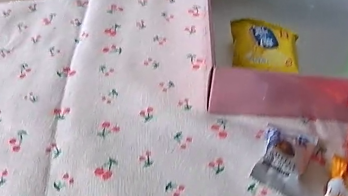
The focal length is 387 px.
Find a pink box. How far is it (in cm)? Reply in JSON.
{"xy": [327, 97], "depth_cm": 27.9}
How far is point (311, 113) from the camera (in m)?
0.294
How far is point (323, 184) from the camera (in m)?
0.260
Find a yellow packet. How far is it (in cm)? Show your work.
Pixel: (265, 45)
Edges: (232, 42), (296, 47)
Size in the image = √((296 - 232)² + (47 - 42)²) = 64 px
Real size ≈ 5.4 cm
Distance from the camera = focal length × real size / size in the image = 387 × 5.4 / 64 = 32.7 cm
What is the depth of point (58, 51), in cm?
32.2
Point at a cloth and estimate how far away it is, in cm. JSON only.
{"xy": [17, 103], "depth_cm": 27.7}
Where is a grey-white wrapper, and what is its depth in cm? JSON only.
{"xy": [283, 160], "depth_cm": 24.8}
